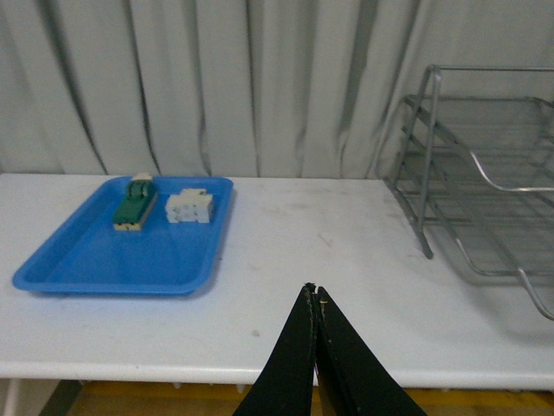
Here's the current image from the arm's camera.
Measured from the camera, the surface at (x=320, y=170) is 71 centimeters away.
In camera coordinates, the surface at (x=397, y=274) has a depth of 50 centimeters.
The real-world distance between the surface at (x=529, y=227) and the surface at (x=262, y=283) is approximately 49 centimeters.
The z-distance from the camera to the surface at (x=93, y=205) is 62 centimeters.
